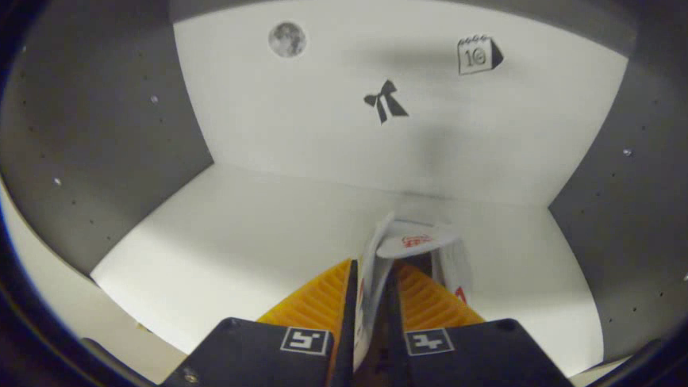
**Question:** Depth reading at the white shelf seen at (x=242, y=245)?
**Answer:** The camera is 237 millimetres from the white shelf seen at (x=242, y=245).

**Question:** So is the spot at pixel (x=194, y=9) further from the camera than 100 millimetres, would you say? Yes or no?
**Answer:** Yes

**Question:** Of the spot at pixel (x=272, y=268) and the spot at pixel (x=188, y=165), which has the smaller depth?
**Answer:** The spot at pixel (x=272, y=268).

